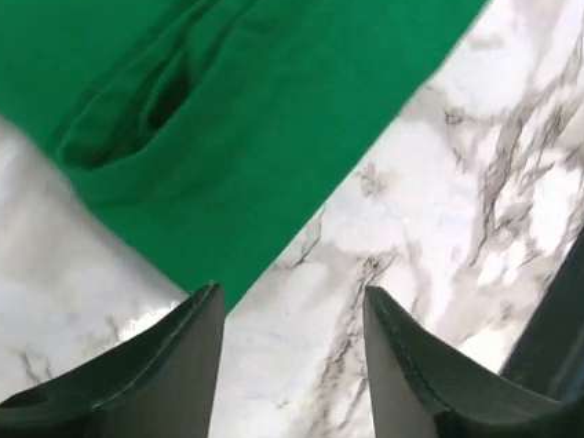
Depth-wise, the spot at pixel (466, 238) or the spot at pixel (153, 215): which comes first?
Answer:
spot at pixel (153, 215)
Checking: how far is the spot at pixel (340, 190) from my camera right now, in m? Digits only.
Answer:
0.253
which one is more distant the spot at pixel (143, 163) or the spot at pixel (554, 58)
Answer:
spot at pixel (554, 58)
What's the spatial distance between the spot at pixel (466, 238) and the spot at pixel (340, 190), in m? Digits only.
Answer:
0.084
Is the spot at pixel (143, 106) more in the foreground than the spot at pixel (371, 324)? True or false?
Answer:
false
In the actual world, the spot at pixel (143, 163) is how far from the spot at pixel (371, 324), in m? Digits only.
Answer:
0.107
